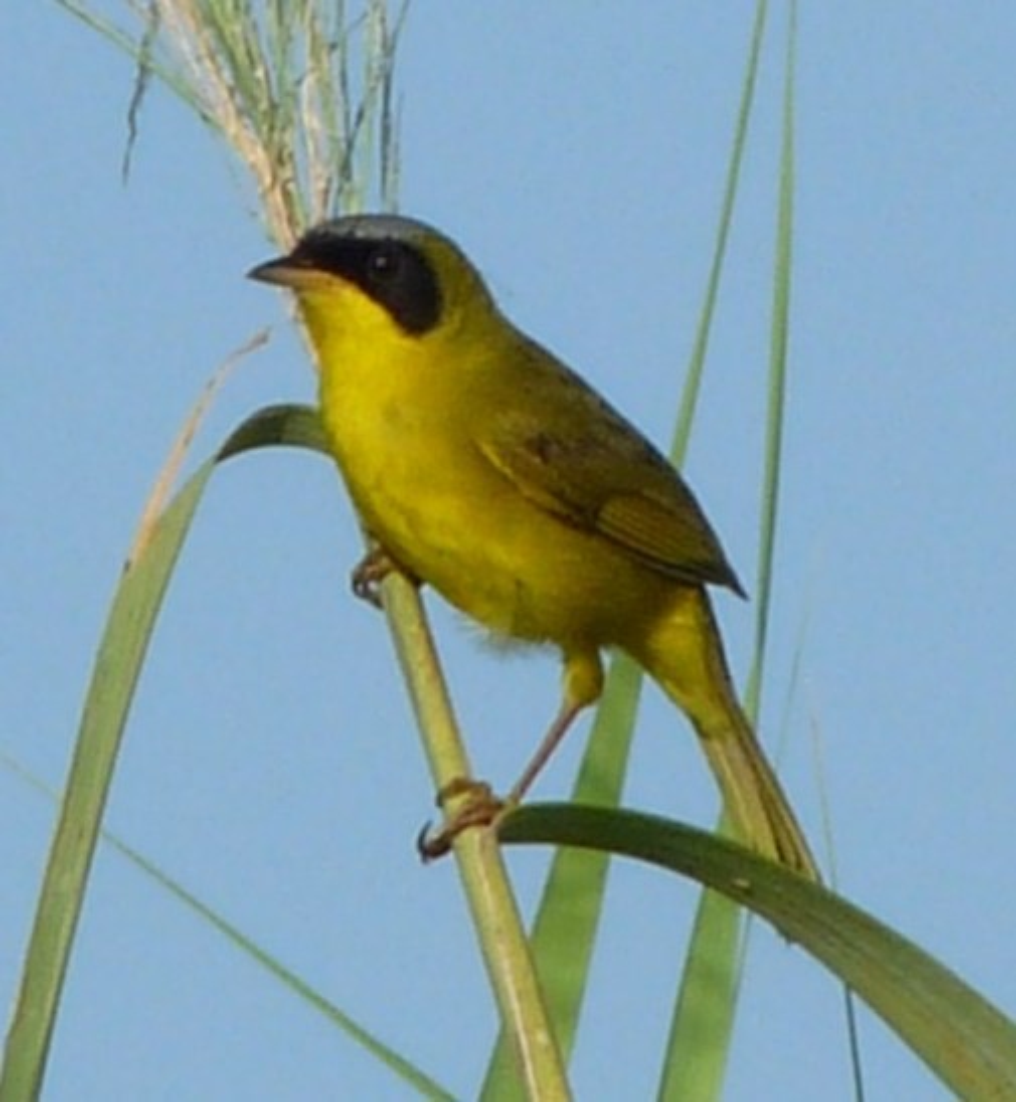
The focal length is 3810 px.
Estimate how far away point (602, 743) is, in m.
0.425
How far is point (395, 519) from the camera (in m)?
0.528
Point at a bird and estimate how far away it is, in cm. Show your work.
Position in the image: (520, 491)
Edges: (308, 232), (815, 877)
Apparent span = √((815 − 308)² + (877 − 232)²) = 820 px
Real span ≈ 12.0 cm
Depth = focal length × real span / apparent span = 3810 × 12.0 / 820 = 55.8 cm
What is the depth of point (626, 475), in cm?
57.8
